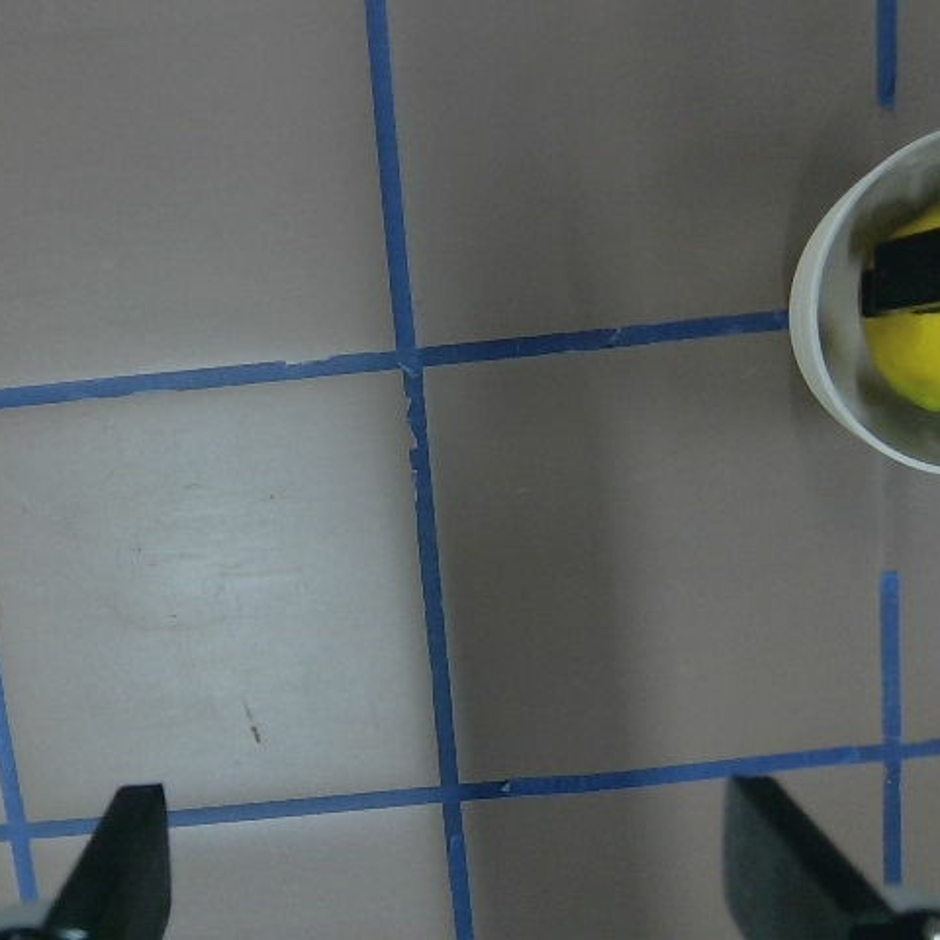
From the fingertips, the distance to the lemon comes to 37.5 centimetres.
